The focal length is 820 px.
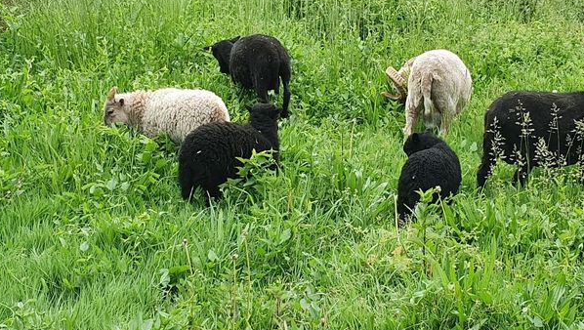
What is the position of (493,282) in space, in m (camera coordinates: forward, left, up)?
(4.54, -1.12, -0.65)

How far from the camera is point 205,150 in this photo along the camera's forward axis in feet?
18.6

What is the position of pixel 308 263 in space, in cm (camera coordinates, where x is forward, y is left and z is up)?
(501, -10, -60)

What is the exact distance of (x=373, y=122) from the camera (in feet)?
25.0

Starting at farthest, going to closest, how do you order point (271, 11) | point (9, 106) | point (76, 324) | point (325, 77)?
point (271, 11) > point (325, 77) > point (9, 106) > point (76, 324)

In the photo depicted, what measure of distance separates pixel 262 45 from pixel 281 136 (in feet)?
3.60

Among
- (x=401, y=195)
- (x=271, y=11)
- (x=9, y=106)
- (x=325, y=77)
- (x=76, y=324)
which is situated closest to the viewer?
(x=76, y=324)

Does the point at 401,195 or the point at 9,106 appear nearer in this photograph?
the point at 401,195

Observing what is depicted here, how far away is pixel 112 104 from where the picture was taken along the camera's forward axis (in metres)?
6.86

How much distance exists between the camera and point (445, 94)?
7.16 metres

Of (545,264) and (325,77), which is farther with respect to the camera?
(325,77)

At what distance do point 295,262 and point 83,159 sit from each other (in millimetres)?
2047

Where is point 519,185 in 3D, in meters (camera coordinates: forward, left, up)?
(6.13, -1.70, -0.16)

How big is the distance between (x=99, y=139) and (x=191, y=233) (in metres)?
1.55

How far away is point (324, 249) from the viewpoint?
5.20 metres

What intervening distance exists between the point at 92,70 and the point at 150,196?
8.14 feet

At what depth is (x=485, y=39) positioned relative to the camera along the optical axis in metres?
9.10

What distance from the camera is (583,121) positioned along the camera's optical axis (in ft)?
20.1

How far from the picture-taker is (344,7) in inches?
378

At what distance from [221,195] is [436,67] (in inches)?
96.7

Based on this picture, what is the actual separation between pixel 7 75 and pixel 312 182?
3208 millimetres

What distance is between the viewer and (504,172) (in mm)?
6552
